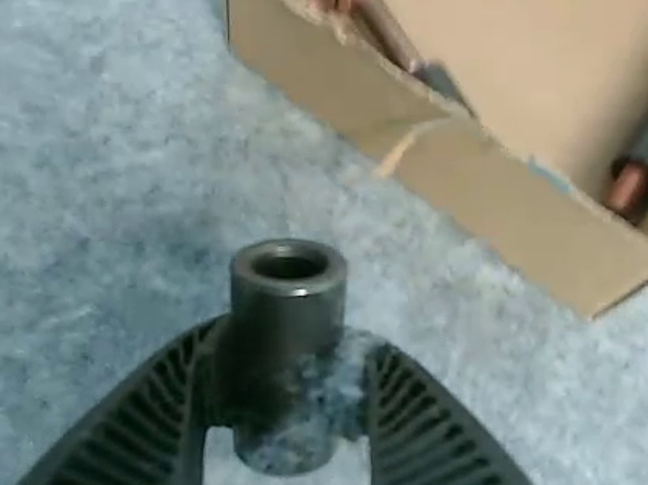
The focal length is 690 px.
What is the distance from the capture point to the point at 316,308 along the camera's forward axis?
10.0cm

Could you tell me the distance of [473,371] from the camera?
20.7 centimetres

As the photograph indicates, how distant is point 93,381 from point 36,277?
35 millimetres

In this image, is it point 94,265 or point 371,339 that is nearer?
point 371,339

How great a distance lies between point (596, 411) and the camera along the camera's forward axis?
0.21 metres

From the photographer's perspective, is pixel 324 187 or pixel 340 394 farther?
pixel 324 187

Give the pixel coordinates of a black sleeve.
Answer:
(287, 280)

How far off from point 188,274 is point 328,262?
0.354 ft

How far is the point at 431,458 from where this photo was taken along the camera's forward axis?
9.4 cm

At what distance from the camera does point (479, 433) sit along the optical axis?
0.10 meters

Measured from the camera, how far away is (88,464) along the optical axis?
88 mm

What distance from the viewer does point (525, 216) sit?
0.650 feet

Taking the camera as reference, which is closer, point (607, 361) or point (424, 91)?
point (424, 91)

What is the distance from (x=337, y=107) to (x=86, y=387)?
11.1cm

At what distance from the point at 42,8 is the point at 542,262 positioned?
7.41 inches

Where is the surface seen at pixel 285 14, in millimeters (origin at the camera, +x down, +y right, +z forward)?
(-67, -11, 200)

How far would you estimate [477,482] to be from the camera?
0.09 m

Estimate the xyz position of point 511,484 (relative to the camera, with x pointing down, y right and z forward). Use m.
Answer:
(0.030, 0.023, 0.089)
